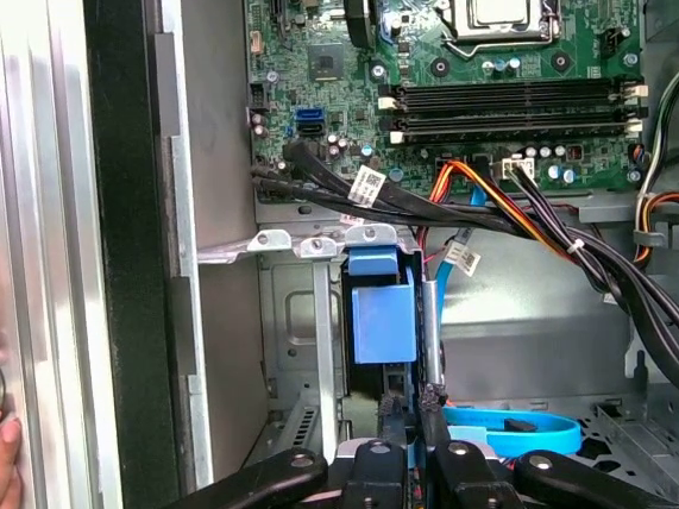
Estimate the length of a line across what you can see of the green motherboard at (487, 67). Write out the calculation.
True size ≈ 24.3 cm
Endpoints: (250, 67), (639, 67)
Apparent size = 639 - 250 = 389 px
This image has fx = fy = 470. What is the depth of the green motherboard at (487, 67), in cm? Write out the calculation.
Depth = focal length · true size / apparent size = 470 · 24.3 / 389 = 29.4 cm
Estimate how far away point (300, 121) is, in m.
0.29
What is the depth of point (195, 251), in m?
0.15
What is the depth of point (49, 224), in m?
0.32
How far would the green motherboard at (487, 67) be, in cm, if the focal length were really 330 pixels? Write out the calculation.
Depth = focal length · true size / apparent size = 330 · 24.3 / 389 = 20.6 cm
